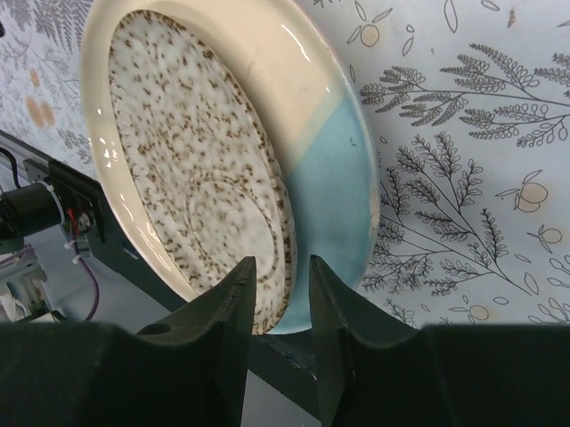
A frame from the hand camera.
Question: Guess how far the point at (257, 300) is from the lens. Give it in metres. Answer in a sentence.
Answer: The estimated depth of the point at (257, 300) from the camera is 0.202 m.

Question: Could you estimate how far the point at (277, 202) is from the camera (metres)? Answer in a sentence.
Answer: Seen from the camera, the point at (277, 202) lies at a depth of 0.152 m.

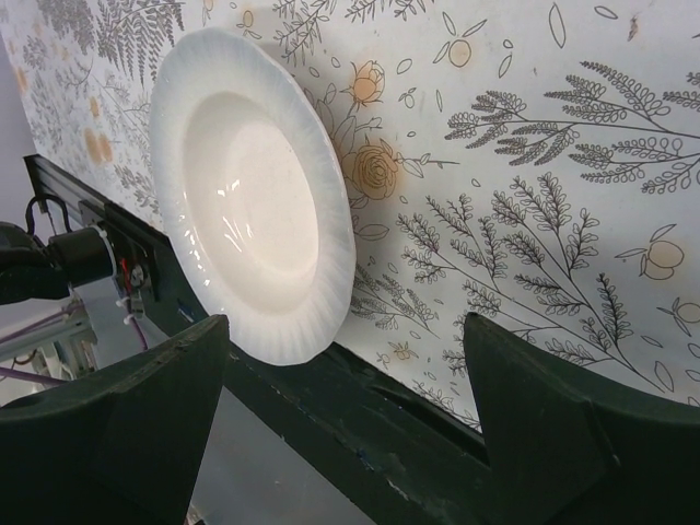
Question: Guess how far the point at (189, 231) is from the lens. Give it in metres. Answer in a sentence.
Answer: The estimated depth of the point at (189, 231) from the camera is 0.290 m.

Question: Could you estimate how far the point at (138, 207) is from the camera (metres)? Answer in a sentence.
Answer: Seen from the camera, the point at (138, 207) lies at a depth of 0.427 m.

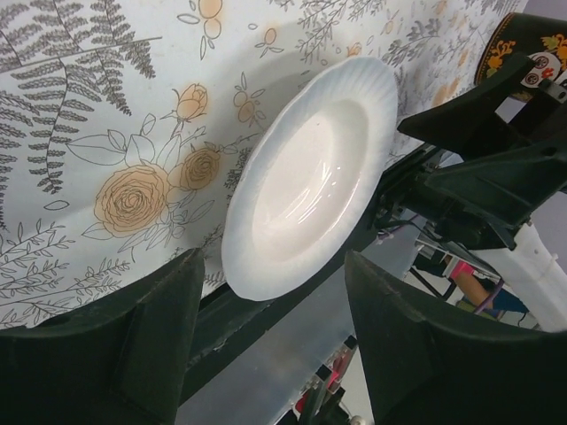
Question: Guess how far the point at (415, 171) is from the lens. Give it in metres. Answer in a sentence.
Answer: The estimated depth of the point at (415, 171) from the camera is 0.488 m.

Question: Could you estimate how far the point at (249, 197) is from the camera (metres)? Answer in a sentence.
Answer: Seen from the camera, the point at (249, 197) lies at a depth of 0.182 m.

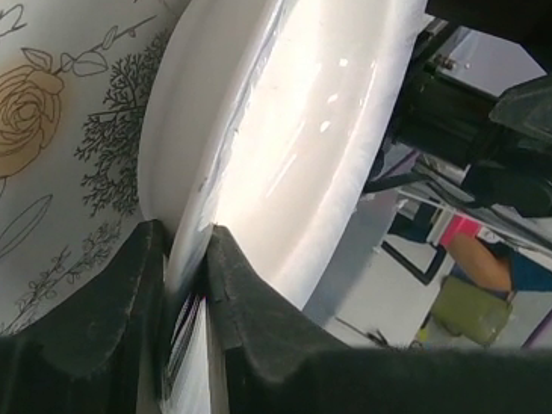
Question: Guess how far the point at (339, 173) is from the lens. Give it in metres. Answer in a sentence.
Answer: The estimated depth of the point at (339, 173) from the camera is 0.245 m.

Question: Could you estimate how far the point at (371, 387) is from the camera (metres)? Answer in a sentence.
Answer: Seen from the camera, the point at (371, 387) lies at a depth of 0.034 m.

